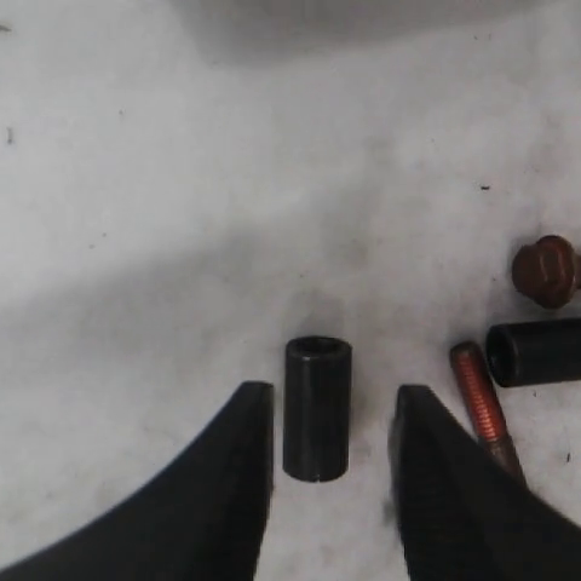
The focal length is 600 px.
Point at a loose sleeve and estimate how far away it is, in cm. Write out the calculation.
Position in the image: (317, 408)
Endpoints: (314, 482), (319, 336)
Span in pixels = sqrt((319 - 314)^2 + (482 - 336)^2) = 146 px
Actual span ≈ 3.7 cm
Distance = focal length * actual span / span in pixels = 600 * 3.7 / 146 = 15.2 cm
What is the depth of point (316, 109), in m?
0.153
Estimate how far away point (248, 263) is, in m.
0.156
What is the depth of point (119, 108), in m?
0.144
